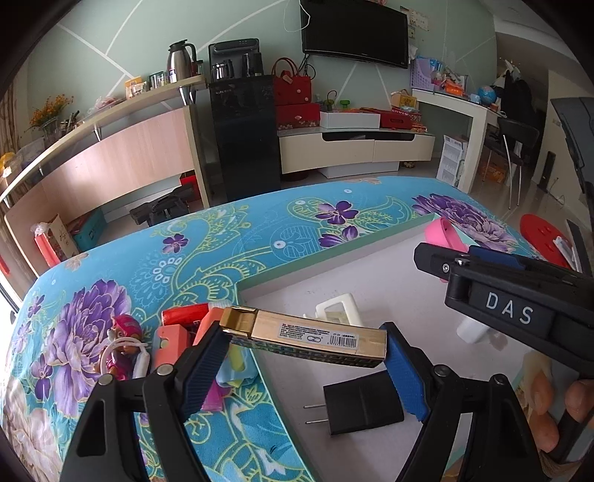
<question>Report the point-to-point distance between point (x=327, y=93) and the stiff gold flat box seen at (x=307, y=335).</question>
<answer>Point (x=327, y=93) and the stiff gold flat box seen at (x=307, y=335) are 1738 millimeters apart.</answer>
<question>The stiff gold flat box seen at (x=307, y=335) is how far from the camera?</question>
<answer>From where the picture was taken, the stiff gold flat box seen at (x=307, y=335) is about 98 millimeters away.</answer>
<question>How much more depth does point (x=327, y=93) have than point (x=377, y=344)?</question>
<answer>The difference in camera distance, point (x=327, y=93) minus point (x=377, y=344), is 1206 millimeters.</answer>
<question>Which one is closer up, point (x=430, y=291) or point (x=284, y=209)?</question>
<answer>The nearer to the camera, of point (x=430, y=291) and point (x=284, y=209), is point (x=430, y=291).</answer>
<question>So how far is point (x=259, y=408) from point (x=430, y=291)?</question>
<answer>Point (x=259, y=408) and point (x=430, y=291) are 210 millimeters apart.</answer>
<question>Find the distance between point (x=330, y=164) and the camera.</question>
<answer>The estimated depth of point (x=330, y=164) from the camera is 1334 millimeters.</answer>
